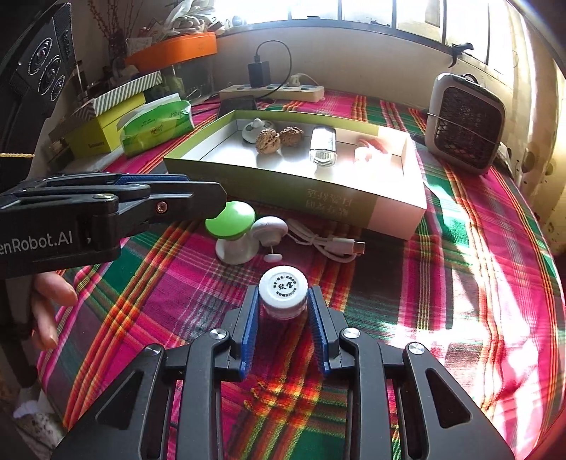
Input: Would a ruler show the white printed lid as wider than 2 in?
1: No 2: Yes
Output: 1
